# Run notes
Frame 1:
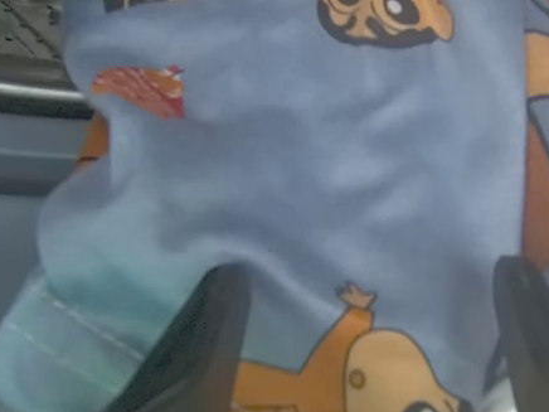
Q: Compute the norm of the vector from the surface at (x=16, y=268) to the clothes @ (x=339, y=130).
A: 2.9 inches
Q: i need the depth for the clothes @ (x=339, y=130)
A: 4.6 inches
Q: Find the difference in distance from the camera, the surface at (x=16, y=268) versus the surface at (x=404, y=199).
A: 1.1 inches
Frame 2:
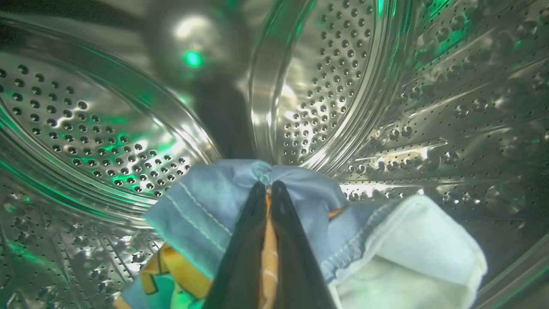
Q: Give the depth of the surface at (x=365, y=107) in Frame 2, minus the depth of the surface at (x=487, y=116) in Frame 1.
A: 6.6 inches
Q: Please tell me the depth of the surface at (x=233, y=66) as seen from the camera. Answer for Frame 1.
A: 4.9 inches
